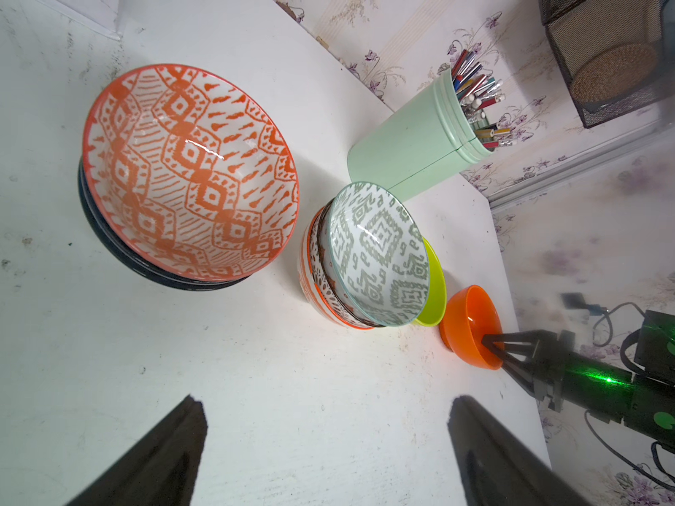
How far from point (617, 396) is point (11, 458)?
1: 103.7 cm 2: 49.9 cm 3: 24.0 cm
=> 2
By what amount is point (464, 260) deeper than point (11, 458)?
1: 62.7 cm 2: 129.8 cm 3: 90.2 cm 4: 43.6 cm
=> 4
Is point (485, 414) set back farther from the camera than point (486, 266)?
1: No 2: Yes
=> 1
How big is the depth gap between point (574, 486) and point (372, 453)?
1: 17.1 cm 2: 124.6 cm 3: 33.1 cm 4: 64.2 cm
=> 3
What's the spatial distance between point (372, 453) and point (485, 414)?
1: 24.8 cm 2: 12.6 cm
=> 1
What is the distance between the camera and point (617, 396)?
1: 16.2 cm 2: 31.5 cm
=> 2
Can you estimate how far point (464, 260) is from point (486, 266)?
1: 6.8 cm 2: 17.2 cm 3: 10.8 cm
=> 3
